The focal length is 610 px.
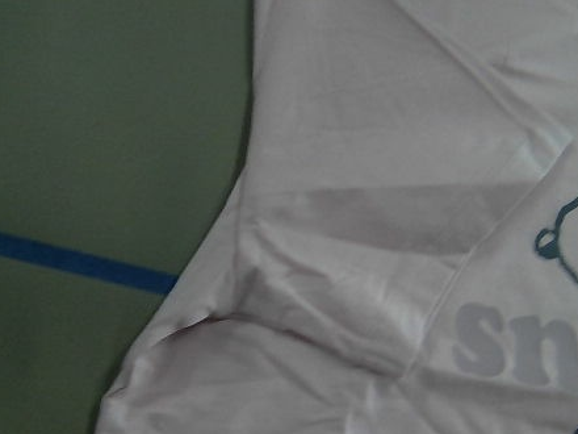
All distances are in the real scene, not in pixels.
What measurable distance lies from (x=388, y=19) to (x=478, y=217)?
0.115 meters

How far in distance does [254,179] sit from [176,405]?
0.109 metres

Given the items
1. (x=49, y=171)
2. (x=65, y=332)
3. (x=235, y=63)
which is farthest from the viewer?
(x=235, y=63)

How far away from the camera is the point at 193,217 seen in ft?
0.926

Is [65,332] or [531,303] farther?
[531,303]

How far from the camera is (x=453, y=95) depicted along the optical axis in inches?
12.49

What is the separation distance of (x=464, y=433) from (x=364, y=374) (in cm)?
5.1

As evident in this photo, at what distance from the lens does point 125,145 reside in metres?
0.289

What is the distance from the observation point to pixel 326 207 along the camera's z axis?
0.289 meters

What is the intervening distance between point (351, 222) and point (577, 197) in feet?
0.379

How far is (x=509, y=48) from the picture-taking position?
332 millimetres

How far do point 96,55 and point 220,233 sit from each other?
0.109 metres

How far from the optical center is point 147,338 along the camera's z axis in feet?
0.855

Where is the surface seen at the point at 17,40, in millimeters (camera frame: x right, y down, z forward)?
(-133, -86, 299)

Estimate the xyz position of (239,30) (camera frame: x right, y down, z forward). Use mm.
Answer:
(-25, -94, 316)

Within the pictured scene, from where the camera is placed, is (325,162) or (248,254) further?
(325,162)

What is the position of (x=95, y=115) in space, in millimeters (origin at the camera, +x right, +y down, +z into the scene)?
(-93, -49, 292)

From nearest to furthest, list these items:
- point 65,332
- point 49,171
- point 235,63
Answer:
point 65,332, point 49,171, point 235,63

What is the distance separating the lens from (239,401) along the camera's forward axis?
0.853ft

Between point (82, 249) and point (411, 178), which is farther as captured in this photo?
point (411, 178)

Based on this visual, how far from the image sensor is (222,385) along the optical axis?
262mm

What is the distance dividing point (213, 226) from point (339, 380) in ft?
0.295

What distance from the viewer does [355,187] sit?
0.292m
